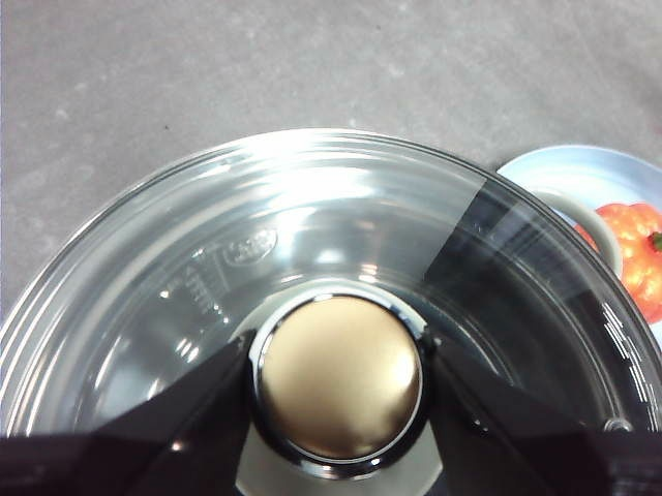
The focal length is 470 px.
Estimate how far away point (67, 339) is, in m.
0.177
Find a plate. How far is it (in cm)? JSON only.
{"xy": [601, 176], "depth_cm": 38.1}
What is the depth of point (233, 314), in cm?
21.6
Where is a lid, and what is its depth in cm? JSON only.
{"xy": [265, 216], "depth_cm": 20.8}
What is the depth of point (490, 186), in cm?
20.6
